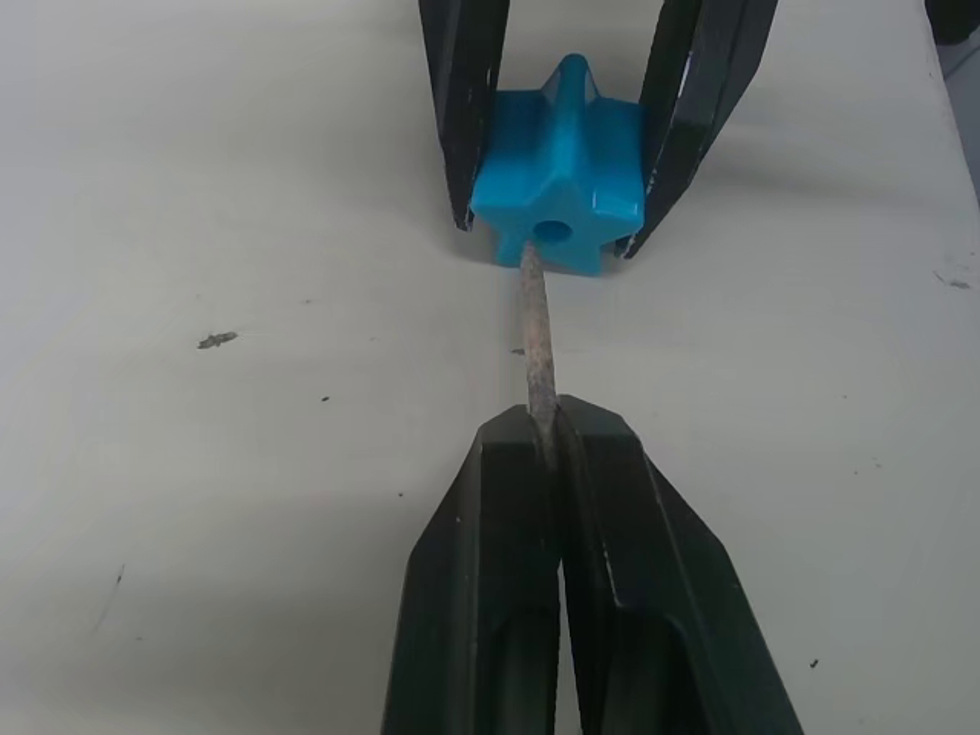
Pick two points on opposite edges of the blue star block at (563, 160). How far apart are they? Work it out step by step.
Real size ~ 3.8 cm
Opposite edges: (552, 263), (575, 54)
Apparent size = sqrt((575 - 552)**2 + (263 - 54)**2) = 210 px
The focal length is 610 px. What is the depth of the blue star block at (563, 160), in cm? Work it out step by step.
Distance from the camera = focal length * real size / apparent size = 610 * 3.8 / 210 = 11.0 cm
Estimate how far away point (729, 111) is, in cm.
10.3
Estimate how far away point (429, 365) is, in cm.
11.4
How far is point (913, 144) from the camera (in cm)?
14.6
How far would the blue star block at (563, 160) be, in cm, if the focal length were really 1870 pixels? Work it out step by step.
Distance from the camera = focal length * real size / apparent size = 1870 * 3.8 / 210 = 33.8 cm
